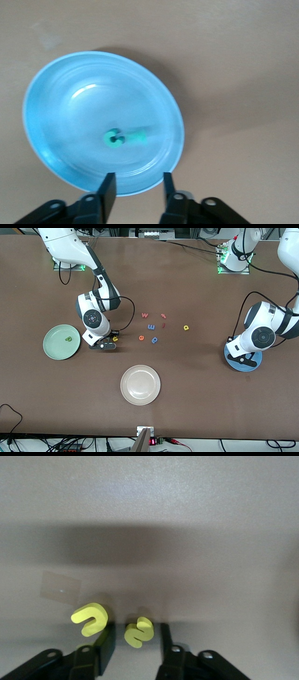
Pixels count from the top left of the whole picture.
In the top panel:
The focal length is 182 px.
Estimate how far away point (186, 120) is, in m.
0.231
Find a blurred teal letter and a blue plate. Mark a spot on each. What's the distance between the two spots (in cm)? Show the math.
Blurred teal letter: pixel (139, 138), depth ≈ 23.8 cm
Blue plate: pixel (56, 93), depth ≈ 21.9 cm
Offset in the image plane ≈ 11.5 cm
Depth offset = 23.8 - 21.9 = 1.9 cm
Total distance = √(offset in the image plane² + depth offset²) = √(11.5² + 1.9²) = 11.7 cm
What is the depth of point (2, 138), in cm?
27.0
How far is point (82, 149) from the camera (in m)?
0.252
